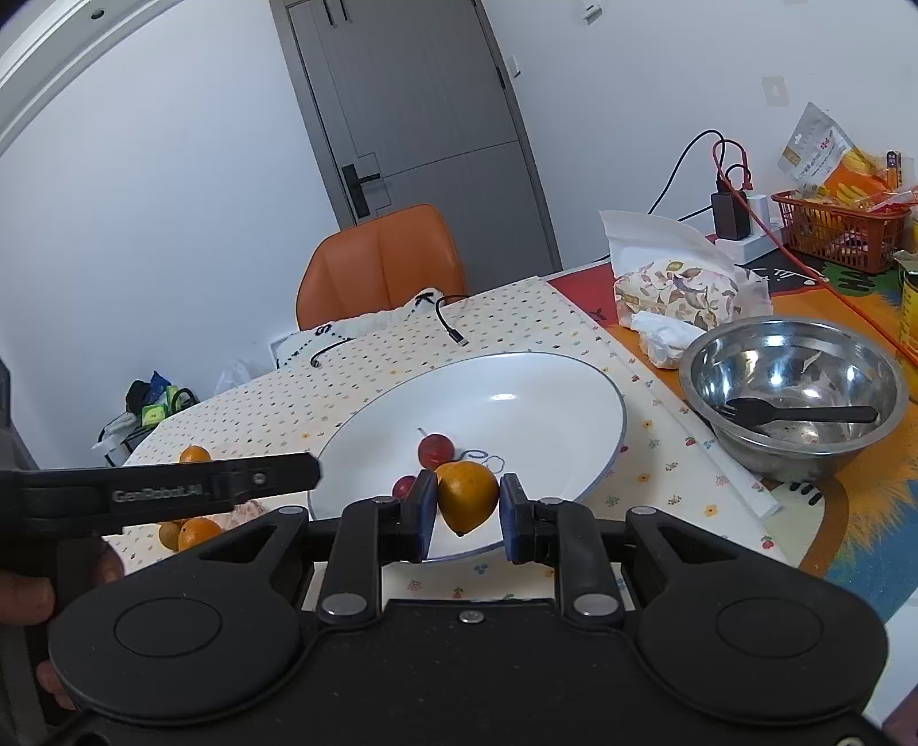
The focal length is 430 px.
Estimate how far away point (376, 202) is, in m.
1.655
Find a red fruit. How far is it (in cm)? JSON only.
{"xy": [435, 451], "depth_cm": 28.2}
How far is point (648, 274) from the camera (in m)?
0.363
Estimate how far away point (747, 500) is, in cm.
18.4
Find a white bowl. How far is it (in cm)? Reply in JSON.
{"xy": [543, 418], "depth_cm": 29.8}
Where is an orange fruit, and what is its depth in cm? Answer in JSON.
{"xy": [195, 529], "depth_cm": 25.1}
